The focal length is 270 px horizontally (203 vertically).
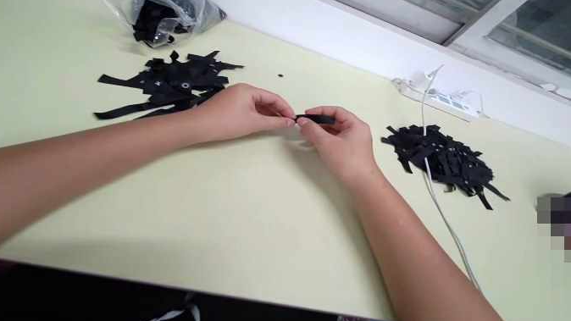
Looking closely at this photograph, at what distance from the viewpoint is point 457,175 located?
0.448 m

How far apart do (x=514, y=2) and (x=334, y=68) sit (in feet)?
1.479

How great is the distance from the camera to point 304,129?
34.5cm

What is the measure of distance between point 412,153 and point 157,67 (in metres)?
0.434

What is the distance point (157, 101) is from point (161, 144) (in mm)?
131

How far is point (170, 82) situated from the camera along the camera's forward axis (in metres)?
0.368

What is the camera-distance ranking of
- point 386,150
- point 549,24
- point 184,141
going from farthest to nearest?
point 549,24, point 386,150, point 184,141

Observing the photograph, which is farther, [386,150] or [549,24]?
[549,24]

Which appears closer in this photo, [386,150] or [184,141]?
[184,141]

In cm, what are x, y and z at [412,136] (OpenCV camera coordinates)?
(22.8, -5.4, 46.9)

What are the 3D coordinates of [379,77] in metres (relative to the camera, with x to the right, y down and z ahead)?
(0.242, -0.278, 0.635)

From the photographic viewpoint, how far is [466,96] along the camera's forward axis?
0.632 metres

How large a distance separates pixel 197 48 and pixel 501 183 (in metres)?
0.654

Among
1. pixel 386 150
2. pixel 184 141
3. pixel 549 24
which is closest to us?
pixel 184 141

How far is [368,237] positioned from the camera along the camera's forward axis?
309mm

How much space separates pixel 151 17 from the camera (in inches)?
16.91

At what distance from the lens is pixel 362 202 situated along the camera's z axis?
299 millimetres

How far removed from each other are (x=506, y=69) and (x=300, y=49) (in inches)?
22.65

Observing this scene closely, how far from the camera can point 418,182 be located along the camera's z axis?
43.1 cm

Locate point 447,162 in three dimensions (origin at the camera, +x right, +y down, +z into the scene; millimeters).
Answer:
(274, 6, 448)

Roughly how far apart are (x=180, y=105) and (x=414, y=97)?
525 millimetres

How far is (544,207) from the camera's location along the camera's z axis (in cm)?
48.2
